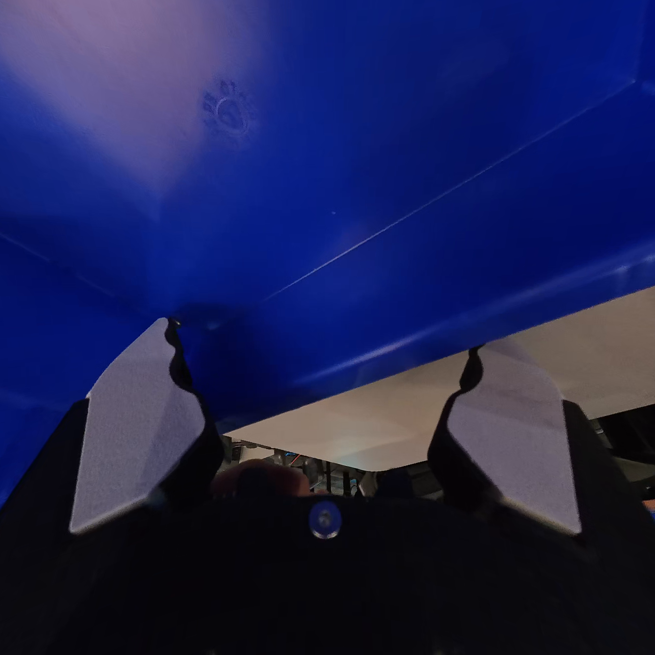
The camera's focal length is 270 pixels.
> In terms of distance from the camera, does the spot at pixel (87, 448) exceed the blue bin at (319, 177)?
no
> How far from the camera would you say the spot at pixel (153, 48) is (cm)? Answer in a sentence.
The spot at pixel (153, 48) lies at roughly 6.3 centimeters from the camera.
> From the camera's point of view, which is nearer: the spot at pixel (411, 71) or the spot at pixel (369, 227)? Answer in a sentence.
Between the spot at pixel (411, 71) and the spot at pixel (369, 227), the one more in the foreground is the spot at pixel (411, 71).
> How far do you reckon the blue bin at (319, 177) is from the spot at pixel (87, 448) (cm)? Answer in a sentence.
The 3D distance between the blue bin at (319, 177) and the spot at pixel (87, 448) comes to 9.4 centimeters.
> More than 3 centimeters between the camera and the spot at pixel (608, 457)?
yes
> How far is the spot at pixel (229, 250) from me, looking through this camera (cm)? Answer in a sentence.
The range from the camera to the spot at pixel (229, 250) is 10.4 centimeters.
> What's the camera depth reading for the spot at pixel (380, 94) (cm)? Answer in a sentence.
Measured from the camera, the spot at pixel (380, 94) is 7.1 centimeters away.
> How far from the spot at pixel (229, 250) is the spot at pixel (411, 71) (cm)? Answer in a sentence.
The Euclidean distance from the spot at pixel (411, 71) to the spot at pixel (229, 250) measures 7.6 centimeters.
